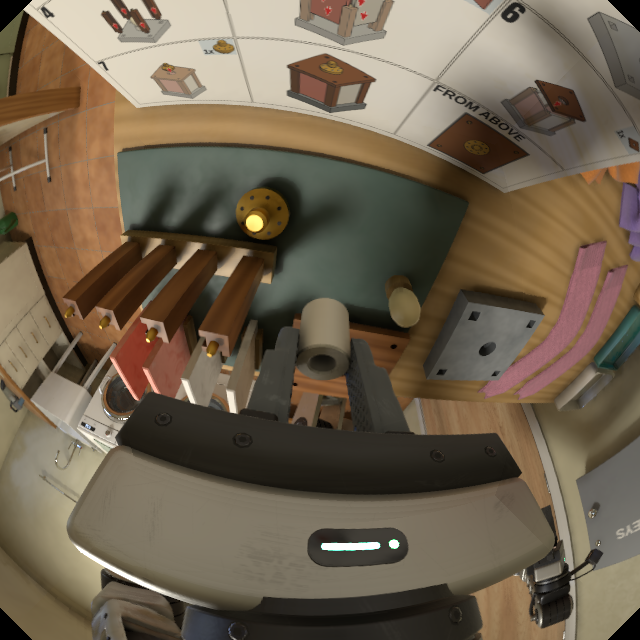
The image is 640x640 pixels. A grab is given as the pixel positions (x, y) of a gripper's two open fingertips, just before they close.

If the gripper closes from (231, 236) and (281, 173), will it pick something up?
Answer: No

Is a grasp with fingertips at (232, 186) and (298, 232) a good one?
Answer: Yes

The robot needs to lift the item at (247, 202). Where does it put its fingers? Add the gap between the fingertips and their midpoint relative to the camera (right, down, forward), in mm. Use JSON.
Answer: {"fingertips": [[234, 190], [291, 235]], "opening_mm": 75, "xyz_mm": [-57, -106, 238]}

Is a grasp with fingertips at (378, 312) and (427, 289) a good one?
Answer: Yes

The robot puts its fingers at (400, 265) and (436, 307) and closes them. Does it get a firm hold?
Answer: No

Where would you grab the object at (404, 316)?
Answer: [[379, 308], [425, 293]]

